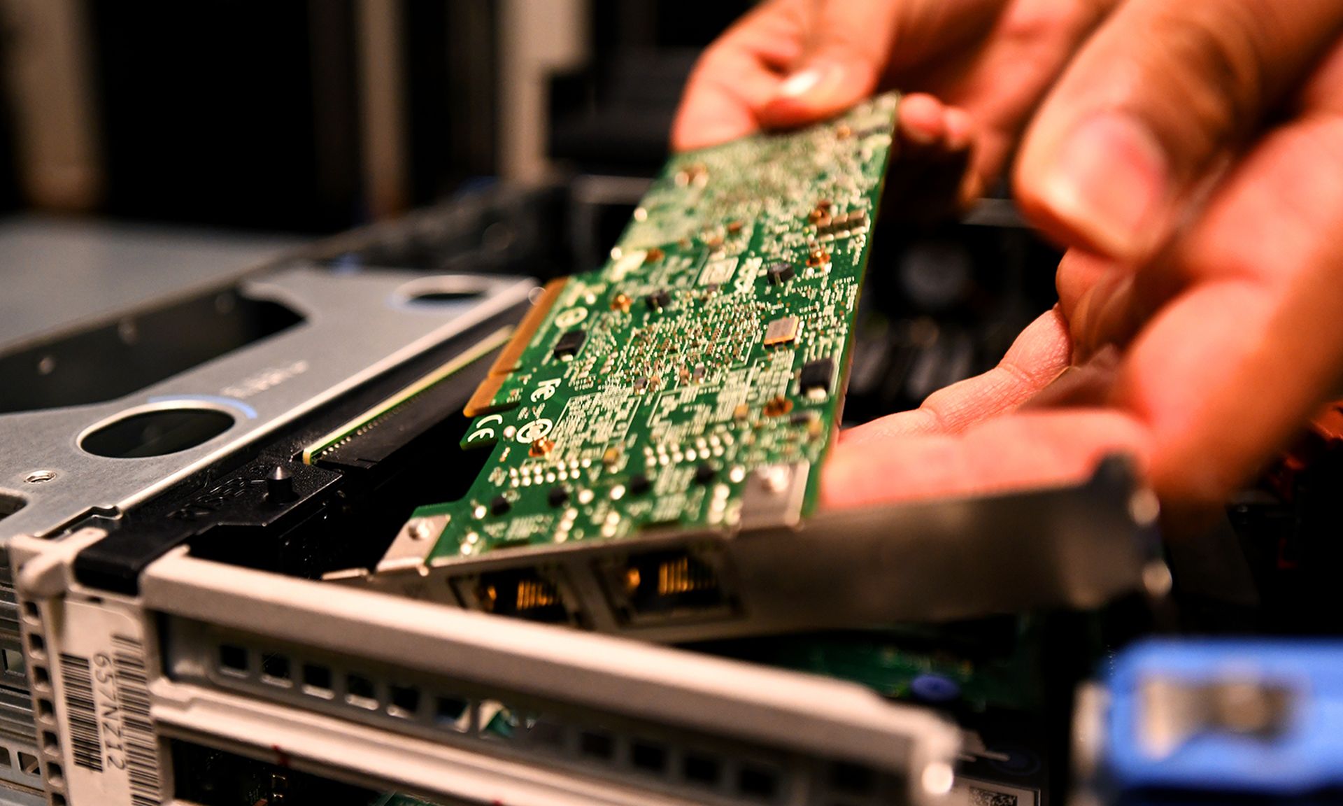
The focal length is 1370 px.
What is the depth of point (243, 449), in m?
0.219
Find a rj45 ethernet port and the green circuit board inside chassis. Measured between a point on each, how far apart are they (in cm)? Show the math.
Rj45 ethernet port: pixel (668, 588), depth ≈ 17.6 cm
Green circuit board inside chassis: pixel (683, 352), depth ≈ 21.3 cm
Offset in the image plane ≈ 3.1 cm
Depth offset = 21.3 - 17.6 = 3.7 cm
Distance = √(offset in the image plane² + depth offset²) = √(3.1² + 3.7²) = 4.8 cm
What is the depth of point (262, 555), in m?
0.191
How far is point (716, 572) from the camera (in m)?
0.172
